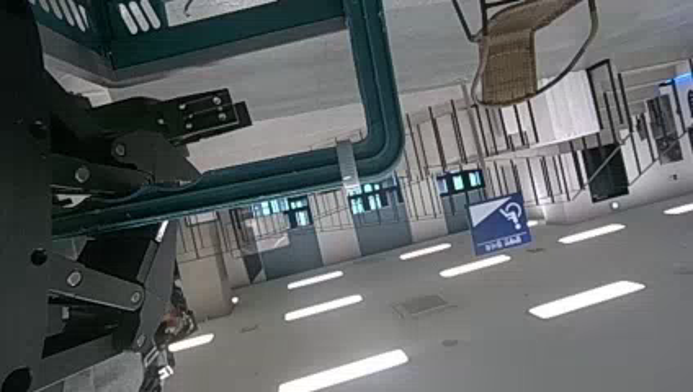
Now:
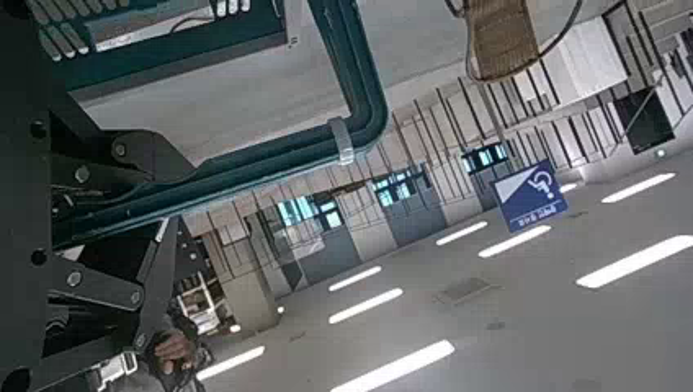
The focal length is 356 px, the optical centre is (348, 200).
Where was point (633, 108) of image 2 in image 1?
[600, 159]
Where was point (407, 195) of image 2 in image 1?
[379, 206]
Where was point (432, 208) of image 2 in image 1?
[400, 222]
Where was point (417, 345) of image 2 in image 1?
[371, 351]
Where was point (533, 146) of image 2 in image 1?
[506, 178]
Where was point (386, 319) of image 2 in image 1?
[343, 323]
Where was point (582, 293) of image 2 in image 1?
[533, 322]
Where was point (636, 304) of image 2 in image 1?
[580, 337]
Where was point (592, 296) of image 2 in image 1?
[542, 326]
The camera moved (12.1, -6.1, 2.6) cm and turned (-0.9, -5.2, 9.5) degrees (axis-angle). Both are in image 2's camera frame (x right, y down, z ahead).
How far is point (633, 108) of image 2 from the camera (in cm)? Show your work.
Match in image 1: (600, 159)
Lens distortion: small
Without the rotation = (600, 159) rotated by (0.9, 5.2, -9.5) degrees = (641, 103)
Parallax in x = 641 − 633 = 8 px, too small to triangulate
Depth ≈ 557.6 cm
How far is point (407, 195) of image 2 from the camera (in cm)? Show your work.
Match in image 1: (379, 206)
Lens distortion: small
Without the rotation = (379, 206) rotated by (0.9, 5.2, -9.5) degrees = (412, 193)
Parallax in x = 412 − 407 = 5 px, too small to triangulate
Depth ≈ 861.8 cm
